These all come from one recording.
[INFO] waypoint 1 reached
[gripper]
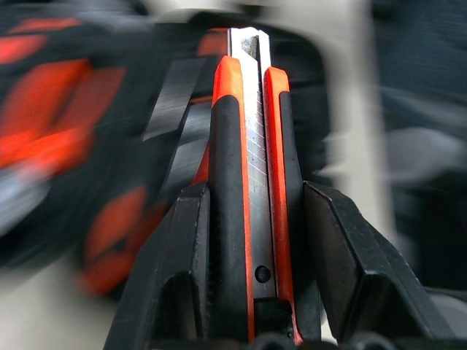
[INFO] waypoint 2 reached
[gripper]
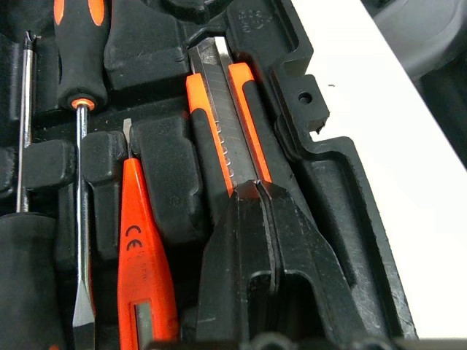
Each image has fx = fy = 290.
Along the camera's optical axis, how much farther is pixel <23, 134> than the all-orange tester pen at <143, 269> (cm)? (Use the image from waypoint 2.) Depth difference is 2.5 cm.
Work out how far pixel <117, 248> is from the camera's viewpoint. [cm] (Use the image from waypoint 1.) The camera is 15.0 cm from pixel <117, 248>.
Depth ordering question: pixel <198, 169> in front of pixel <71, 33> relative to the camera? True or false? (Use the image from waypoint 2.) true
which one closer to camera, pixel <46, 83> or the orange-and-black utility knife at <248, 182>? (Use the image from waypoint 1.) The orange-and-black utility knife at <248, 182> is nearer.
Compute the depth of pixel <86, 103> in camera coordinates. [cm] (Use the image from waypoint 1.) Roughly 19.8 cm.
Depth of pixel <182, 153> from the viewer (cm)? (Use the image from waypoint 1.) Depth: 18.9 cm.
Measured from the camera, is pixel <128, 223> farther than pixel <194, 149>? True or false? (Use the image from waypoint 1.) false
